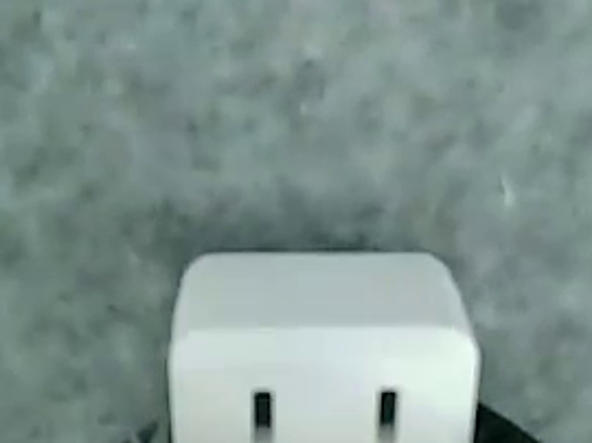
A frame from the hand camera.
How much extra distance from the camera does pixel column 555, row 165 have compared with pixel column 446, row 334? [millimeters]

28

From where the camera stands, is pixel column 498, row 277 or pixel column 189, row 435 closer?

pixel column 189, row 435

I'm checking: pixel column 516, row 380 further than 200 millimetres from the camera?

Nope

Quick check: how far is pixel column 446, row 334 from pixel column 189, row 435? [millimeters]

29

